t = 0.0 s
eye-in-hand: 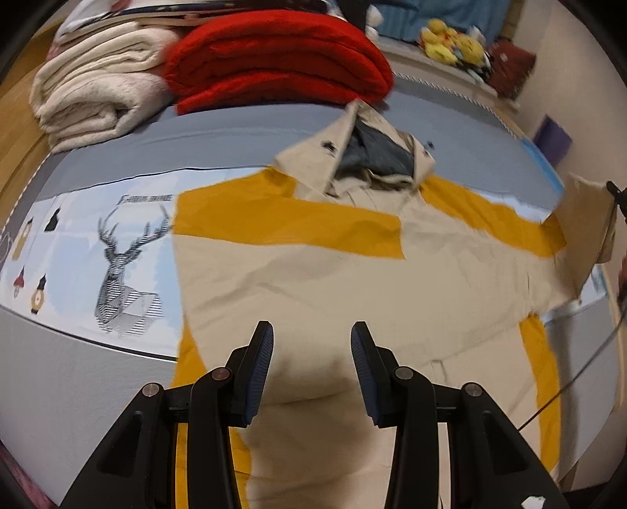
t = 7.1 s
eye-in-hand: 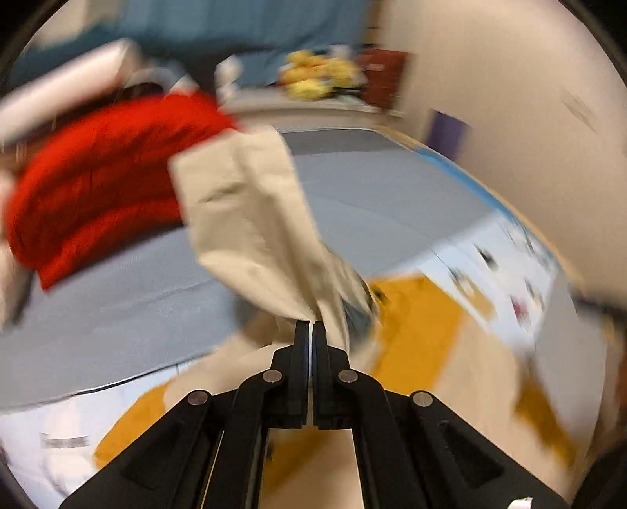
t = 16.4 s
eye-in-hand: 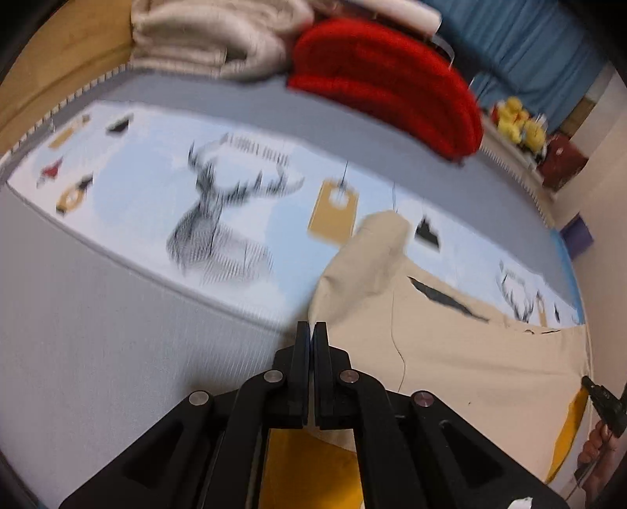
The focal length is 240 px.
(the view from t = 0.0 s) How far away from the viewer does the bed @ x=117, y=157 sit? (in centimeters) approximately 38.6 centimeters
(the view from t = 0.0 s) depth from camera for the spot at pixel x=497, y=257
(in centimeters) approximately 32.6 centimeters
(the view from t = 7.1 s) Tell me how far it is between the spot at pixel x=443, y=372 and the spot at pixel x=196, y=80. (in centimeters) approximately 80.6 centimeters
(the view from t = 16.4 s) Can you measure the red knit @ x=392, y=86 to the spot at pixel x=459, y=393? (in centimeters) approximately 61.1 centimeters
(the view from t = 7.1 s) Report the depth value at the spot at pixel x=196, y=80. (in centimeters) approximately 43.0 centimeters
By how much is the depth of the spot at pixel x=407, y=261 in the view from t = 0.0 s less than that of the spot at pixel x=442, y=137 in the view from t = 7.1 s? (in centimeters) 69.5 centimeters
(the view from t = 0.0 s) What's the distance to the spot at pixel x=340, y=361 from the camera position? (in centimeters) approximately 23.9 centimeters
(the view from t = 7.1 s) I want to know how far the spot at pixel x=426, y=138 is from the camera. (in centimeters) approximately 104.7 centimeters
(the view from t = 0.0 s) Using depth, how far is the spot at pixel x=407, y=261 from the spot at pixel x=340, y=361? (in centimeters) approximately 16.0 centimeters
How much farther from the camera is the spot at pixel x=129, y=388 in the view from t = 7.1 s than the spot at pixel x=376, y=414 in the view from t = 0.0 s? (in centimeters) 14.9 centimeters
